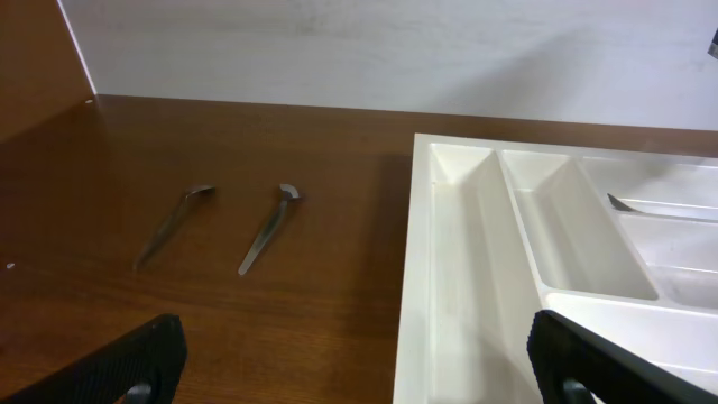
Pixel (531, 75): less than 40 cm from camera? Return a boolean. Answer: false
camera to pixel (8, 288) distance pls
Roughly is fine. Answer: approximately 30 cm
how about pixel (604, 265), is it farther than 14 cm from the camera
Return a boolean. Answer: true
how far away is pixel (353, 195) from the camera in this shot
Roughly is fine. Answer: approximately 41 cm
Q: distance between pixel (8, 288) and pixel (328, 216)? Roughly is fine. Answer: approximately 28 cm
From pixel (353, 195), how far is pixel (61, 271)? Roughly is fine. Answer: approximately 28 cm
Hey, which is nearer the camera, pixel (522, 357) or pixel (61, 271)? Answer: pixel (522, 357)
